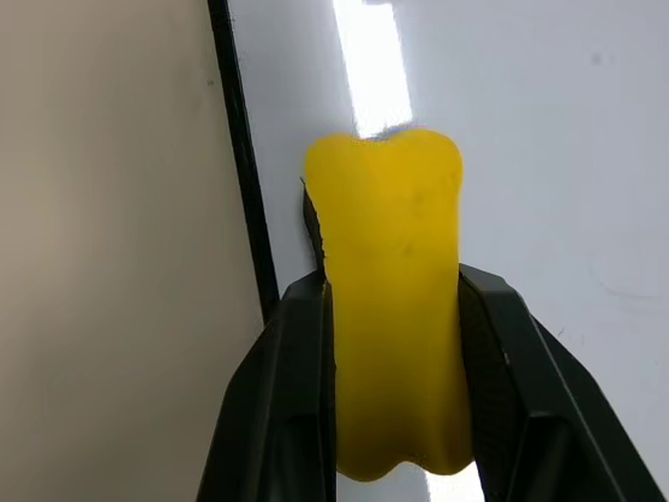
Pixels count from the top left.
[request] How far does the eraser located at (390, 303) lie from the point of view of this shot?
[a] 2.0 inches [b] 3.3 inches
[reply] b
[request] How far does pixel (225, 215) lie from the point of view of this shot?
[a] 2.6 inches [b] 4.0 inches
[reply] b
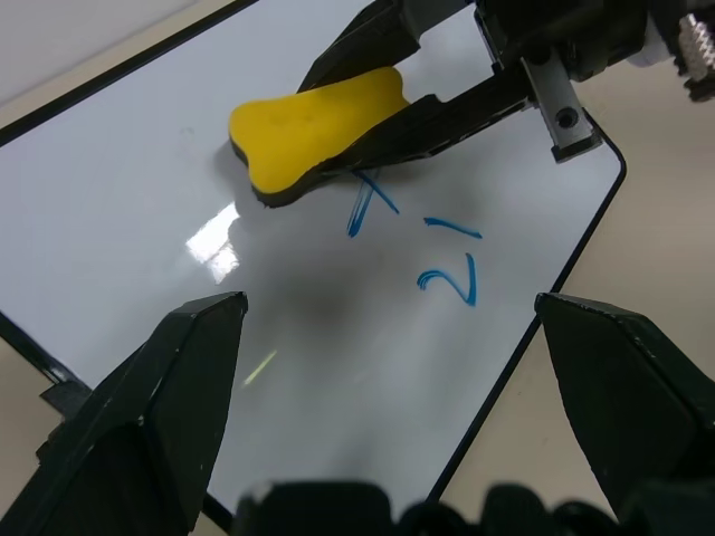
[request] How far does the cross located at (360, 212) lie from the point of view of this shot?
[a] 7.3 inches [b] 13.5 inches
[reply] a
[request] How far does the dash located at (454, 227) lie from the point of view of this shot?
[a] 4.1 inches [b] 2.1 inches [c] 8.0 inches [d] 1.1 inches
[reply] c
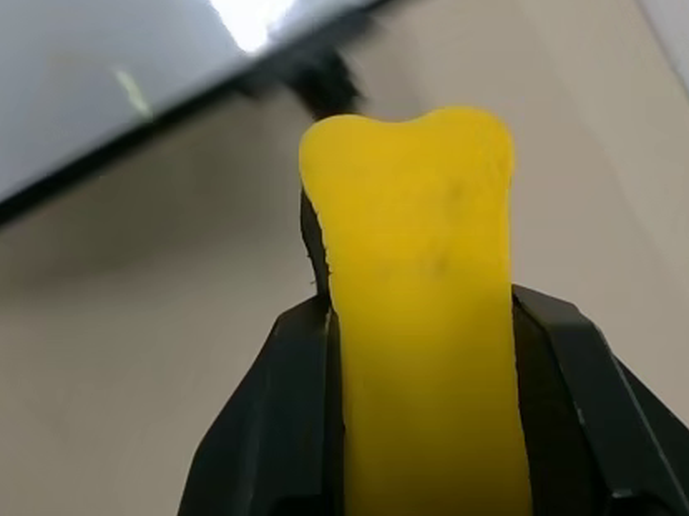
[request] How far does pixel (432, 277) lie from the point of view of this shot?
[a] 3.4 inches [b] 5.6 inches
[reply] a
[request] How far does the eraser located at (424, 357) lie from the point of view of this shot?
[a] 3.3 inches [b] 2.3 inches
[reply] a
